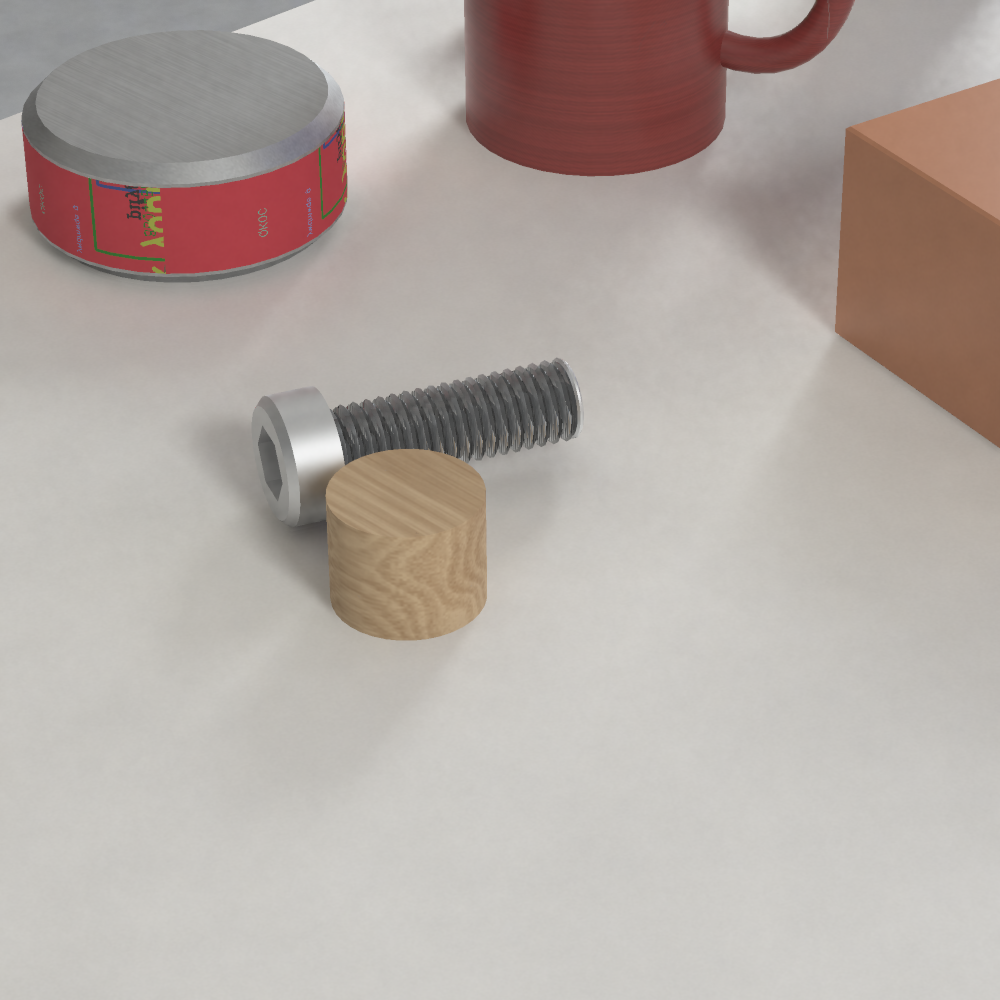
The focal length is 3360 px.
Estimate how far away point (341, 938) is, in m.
0.66
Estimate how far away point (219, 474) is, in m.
0.80
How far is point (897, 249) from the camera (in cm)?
81.3
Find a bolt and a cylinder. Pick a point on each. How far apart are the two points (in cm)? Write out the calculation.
Bolt: at (416, 420), depth ≈ 77.5 cm
Cylinder: at (407, 544), depth ≈ 72.7 cm
Offset across the image ≈ 2.8 cm
Depth offset = 77.5 - 72.7 = 4.8 cm
Total distance = √(offset across the image² + depth offset²) = √(2.8² + 4.8²) = 5.6 cm
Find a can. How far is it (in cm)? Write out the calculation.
Pixel: (185, 155)
Opposite edges: (25, 162), (345, 149)
Size in pixels = √((345 - 25)² + (162 - 149)²) = 320 px
True size ≈ 8.4 cm
Depth = focal length × true size / size in pixels = 3360 × 8.4 / 320 = 88.2 cm
